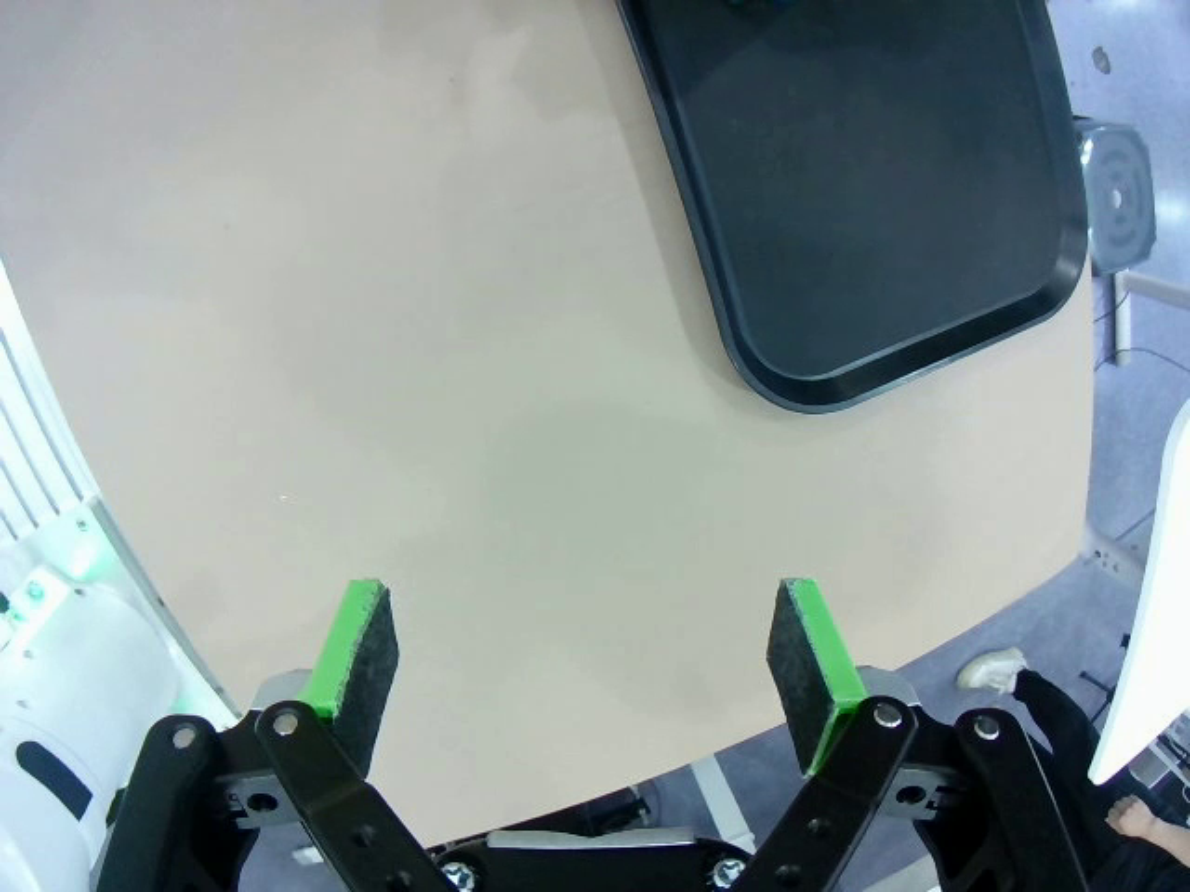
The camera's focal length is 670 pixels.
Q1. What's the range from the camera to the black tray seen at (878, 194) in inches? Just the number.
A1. 11.8

